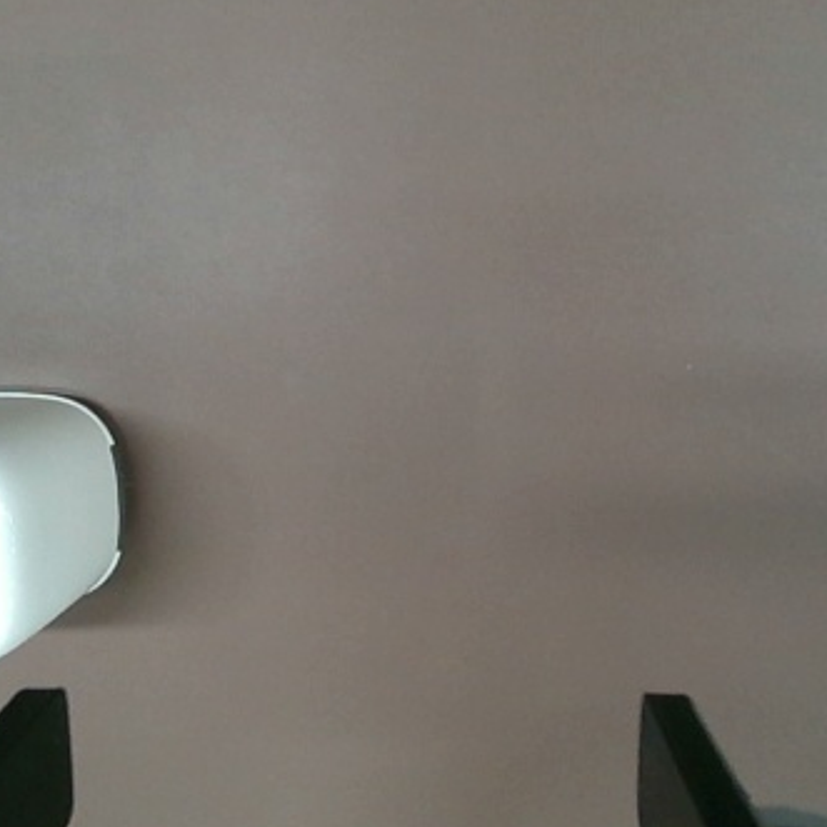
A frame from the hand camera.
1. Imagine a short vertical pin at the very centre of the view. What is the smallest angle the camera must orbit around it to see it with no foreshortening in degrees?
approximately 82°
